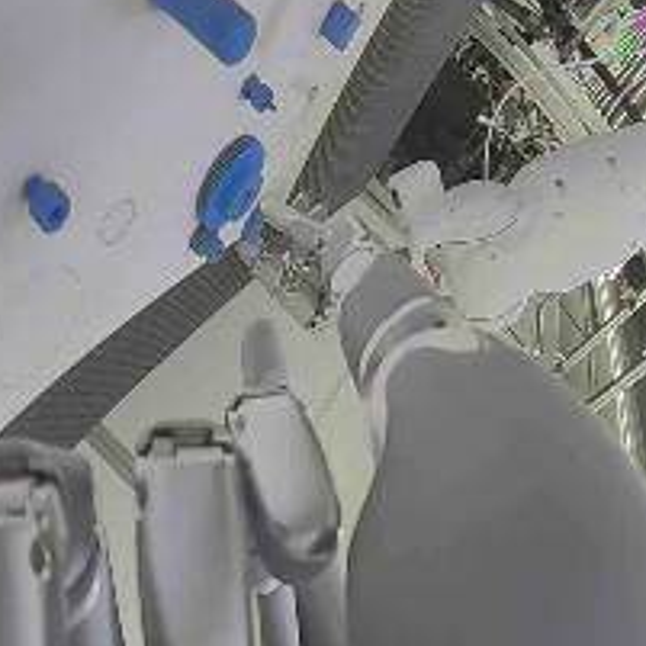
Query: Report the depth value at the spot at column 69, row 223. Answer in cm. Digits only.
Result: 19
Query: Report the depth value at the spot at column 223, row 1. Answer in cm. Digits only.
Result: 13
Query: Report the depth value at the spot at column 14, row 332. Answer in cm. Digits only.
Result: 19
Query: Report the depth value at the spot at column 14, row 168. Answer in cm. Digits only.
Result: 14
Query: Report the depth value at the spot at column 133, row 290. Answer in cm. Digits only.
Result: 29
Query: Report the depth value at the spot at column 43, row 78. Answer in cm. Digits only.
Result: 13
